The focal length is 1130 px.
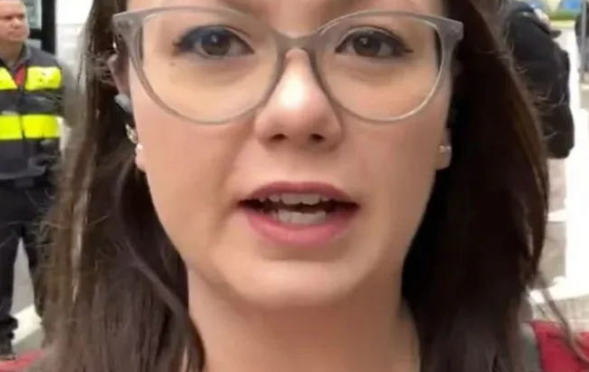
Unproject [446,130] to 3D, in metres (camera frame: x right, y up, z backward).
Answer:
(0.17, 0.06, -1.23)

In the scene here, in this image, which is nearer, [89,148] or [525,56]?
[89,148]

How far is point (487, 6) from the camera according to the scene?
1.33 meters

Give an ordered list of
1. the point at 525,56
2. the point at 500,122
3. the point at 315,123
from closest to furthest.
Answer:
the point at 315,123
the point at 500,122
the point at 525,56

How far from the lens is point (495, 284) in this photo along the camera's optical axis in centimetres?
145

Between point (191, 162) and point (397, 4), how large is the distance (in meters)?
0.26

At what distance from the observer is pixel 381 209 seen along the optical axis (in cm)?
113

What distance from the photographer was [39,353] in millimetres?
1457

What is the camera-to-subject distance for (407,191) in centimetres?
115

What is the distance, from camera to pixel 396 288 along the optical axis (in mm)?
1303

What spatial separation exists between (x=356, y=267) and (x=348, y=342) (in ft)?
0.51

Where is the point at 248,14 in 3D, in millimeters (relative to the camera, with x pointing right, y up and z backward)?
(-45, 169, -1110)

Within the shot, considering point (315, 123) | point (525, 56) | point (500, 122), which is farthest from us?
point (525, 56)

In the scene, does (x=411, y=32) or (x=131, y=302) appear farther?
(x=131, y=302)

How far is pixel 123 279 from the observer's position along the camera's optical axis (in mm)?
1483

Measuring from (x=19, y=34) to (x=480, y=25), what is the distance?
401 centimetres

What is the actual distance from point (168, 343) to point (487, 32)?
1.78ft

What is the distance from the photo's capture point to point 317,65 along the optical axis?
1.10 metres

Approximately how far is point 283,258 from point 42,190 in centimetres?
417

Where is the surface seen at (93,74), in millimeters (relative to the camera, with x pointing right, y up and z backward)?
(-246, 137, -1405)

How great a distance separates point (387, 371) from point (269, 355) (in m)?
0.15

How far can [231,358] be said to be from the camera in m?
1.28

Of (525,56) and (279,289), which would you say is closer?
(279,289)
